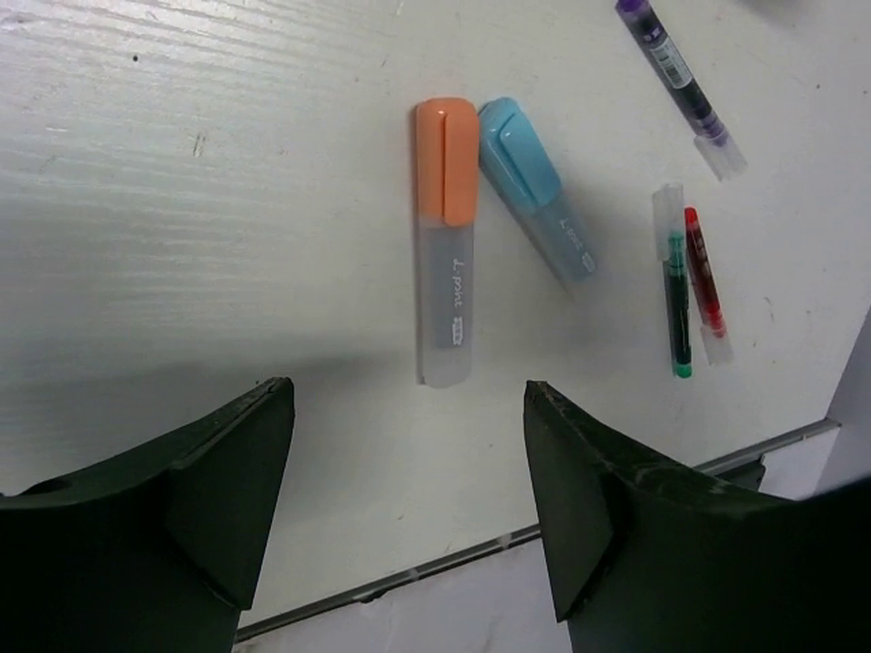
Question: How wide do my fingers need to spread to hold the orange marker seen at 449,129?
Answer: Around 2.2 centimetres, I'd say.

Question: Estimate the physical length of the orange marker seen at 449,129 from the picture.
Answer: Estimated 11.8 centimetres.

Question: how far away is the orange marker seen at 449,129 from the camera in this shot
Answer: Maybe 19.0 centimetres.

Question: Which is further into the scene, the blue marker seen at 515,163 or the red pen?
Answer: That's the red pen.

